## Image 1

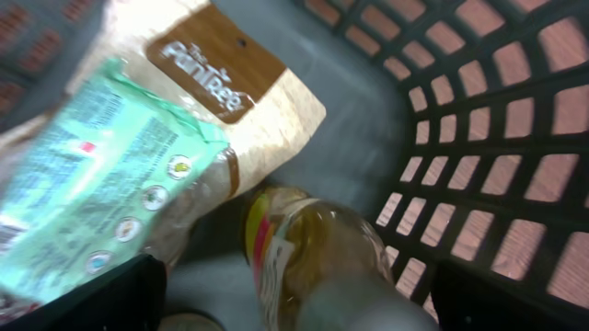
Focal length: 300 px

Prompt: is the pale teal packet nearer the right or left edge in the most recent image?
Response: left

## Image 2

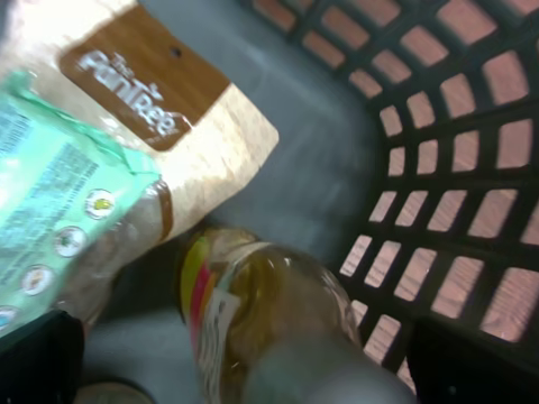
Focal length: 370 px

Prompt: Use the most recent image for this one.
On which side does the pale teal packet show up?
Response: left

